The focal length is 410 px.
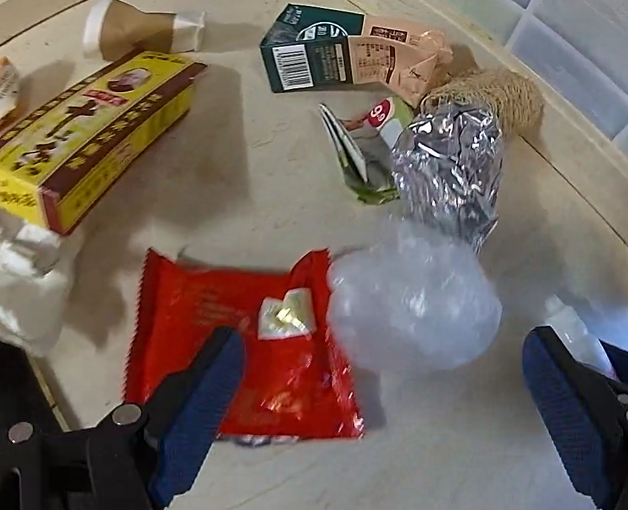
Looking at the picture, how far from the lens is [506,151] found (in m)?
0.24

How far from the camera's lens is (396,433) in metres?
0.16

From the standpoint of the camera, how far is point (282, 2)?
0.927 feet

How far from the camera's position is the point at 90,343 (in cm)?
16.5

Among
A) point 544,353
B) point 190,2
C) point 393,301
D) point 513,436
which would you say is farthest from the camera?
point 190,2

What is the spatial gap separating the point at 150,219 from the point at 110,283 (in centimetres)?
3.8

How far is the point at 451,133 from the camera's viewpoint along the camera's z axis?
6.57 inches

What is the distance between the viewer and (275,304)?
0.17 m

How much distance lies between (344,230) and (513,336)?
0.10 m

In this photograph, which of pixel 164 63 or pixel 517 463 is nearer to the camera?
pixel 517 463

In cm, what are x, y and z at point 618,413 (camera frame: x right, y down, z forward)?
(6.1, 3.5, 6.4)

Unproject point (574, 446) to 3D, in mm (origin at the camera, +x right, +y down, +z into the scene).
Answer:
(54, 44, 69)

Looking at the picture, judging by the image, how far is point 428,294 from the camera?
0.456 feet

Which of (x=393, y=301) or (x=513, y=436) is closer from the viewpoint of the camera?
(x=393, y=301)

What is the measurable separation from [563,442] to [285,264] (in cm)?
14.1

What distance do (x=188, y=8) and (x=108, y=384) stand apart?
10.57 inches

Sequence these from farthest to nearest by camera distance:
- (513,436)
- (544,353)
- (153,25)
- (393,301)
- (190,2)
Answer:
(190,2) > (153,25) > (513,436) > (393,301) > (544,353)

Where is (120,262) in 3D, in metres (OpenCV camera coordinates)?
(-0.093, 0.005, 0.183)

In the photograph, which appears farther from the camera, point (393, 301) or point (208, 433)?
point (393, 301)

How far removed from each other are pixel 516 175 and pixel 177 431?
0.23m

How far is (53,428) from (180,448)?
113mm

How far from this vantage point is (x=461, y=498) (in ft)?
0.50

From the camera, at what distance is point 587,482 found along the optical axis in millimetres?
60
